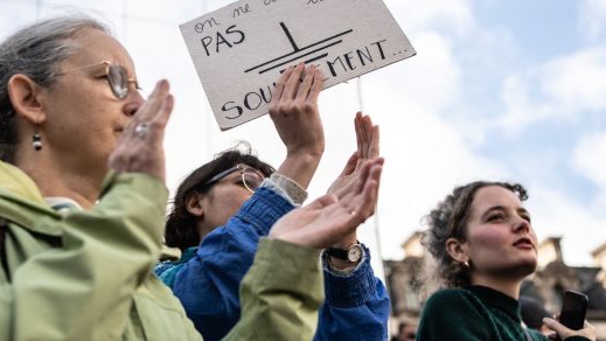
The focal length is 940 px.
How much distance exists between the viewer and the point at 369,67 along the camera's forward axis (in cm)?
260

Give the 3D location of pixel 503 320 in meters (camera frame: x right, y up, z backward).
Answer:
(0.68, -0.51, -3.27)

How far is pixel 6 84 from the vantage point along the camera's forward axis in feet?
6.74

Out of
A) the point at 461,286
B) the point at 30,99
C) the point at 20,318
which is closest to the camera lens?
the point at 20,318

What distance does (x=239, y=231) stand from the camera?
233cm

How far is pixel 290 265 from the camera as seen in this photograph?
1631 mm

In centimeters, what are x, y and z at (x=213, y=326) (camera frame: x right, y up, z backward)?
(-22, -39, -235)

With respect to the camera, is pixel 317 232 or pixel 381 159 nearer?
pixel 317 232

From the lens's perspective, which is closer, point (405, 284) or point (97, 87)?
point (97, 87)

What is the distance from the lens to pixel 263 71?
2.58 meters

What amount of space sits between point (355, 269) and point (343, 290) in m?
0.06

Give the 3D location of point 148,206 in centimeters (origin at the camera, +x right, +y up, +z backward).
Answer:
(-25, -6, -149)

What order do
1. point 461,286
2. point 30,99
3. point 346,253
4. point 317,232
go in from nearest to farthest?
point 317,232 < point 30,99 < point 346,253 < point 461,286

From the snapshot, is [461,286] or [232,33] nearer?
[232,33]

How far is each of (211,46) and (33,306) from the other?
139 cm

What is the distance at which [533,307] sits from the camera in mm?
5224

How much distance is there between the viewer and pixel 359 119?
8.49 feet

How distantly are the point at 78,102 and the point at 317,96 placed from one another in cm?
72

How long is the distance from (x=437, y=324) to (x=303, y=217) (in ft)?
4.56

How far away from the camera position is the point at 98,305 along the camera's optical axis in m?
1.38

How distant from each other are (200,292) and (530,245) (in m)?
1.58

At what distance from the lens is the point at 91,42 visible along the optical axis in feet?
6.75

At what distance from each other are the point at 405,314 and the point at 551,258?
813 centimetres
